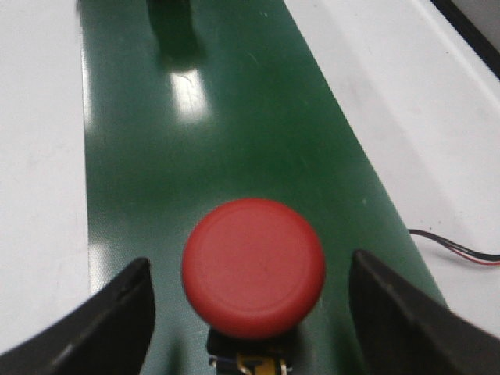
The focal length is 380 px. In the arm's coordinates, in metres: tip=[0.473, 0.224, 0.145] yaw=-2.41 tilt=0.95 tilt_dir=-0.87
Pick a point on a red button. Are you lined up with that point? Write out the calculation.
Red button: at (254, 259)
Spot straight below the gripper: (257, 284)
Offset right in the picture ≈ -0.002 m
Offset up in the picture ≈ 0.003 m
Picture right, in the arm's axes = (cos(yaw), sin(yaw)) = (cos(-2.41), sin(-2.41)) = (-0.744, -0.668)
Picture up, in the arm's axes = (-sin(yaw), cos(yaw)) = (0.668, -0.744)
Move = offset right × picture right + offset up × picture up = -0.002 × (-0.744, -0.668) + 0.003 × (0.668, -0.744) = (0.003, -0.001) m
Goal = tip + move = (0.473, 0.224) + (0.003, -0.001) = (0.476, 0.223) m
Distance to move = √(0.003² + (-0.001)²) = 0.003 m
Lined up (within 0.02 m)? 0.003 < 0.02, so yes
